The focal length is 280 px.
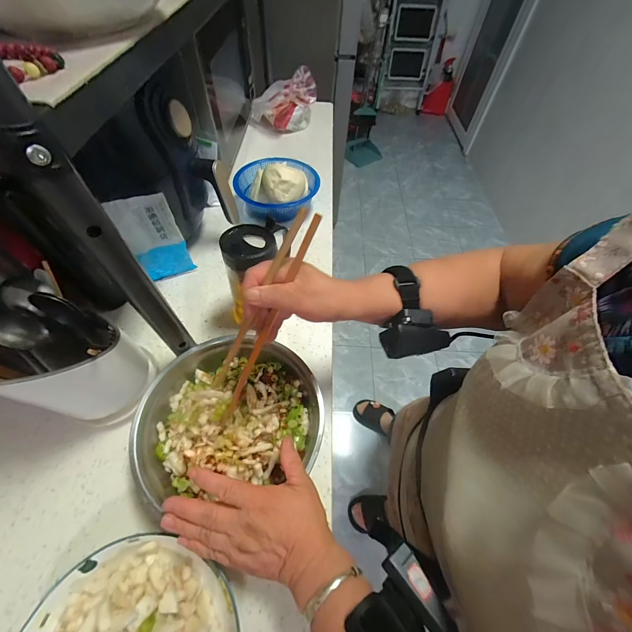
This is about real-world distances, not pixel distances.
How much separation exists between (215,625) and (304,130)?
102.1cm

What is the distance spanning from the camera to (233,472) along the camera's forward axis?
320mm

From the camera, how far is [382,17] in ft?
5.455

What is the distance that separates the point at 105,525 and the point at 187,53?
2.159ft

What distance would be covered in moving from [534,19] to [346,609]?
2.778 metres

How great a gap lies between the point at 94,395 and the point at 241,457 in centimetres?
19.2

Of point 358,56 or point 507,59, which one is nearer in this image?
point 358,56

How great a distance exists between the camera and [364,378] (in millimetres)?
1218

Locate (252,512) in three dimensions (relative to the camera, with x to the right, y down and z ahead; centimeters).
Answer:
(-6.0, 18.3, 26.4)

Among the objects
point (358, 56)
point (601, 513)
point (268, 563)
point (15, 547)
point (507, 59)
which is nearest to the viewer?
point (601, 513)

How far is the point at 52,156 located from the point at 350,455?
44.64 inches

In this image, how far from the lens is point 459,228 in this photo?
5.895 feet

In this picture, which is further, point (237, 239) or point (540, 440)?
point (237, 239)

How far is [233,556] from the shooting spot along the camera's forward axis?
26.0 centimetres

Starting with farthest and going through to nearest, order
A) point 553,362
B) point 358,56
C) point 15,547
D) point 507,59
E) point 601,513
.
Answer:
point 507,59, point 358,56, point 15,547, point 553,362, point 601,513

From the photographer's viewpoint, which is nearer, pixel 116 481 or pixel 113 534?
pixel 113 534

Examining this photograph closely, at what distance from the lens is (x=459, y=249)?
5.690 feet

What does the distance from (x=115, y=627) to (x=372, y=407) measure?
975 millimetres

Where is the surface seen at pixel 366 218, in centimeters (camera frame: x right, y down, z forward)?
(31.4, -60.5, 176.4)

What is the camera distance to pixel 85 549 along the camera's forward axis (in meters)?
0.311

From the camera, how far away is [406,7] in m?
1.900

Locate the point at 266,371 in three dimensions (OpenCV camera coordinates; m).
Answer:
(-0.071, 0.080, 0.412)

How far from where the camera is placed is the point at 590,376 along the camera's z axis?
172mm
